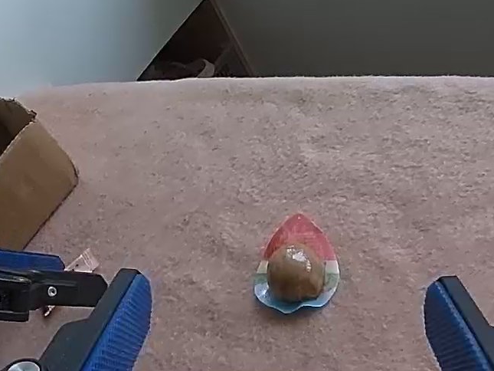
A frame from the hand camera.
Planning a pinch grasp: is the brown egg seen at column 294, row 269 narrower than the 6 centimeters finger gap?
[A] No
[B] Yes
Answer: [B] Yes
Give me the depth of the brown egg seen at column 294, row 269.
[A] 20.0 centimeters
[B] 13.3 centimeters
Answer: [A] 20.0 centimeters
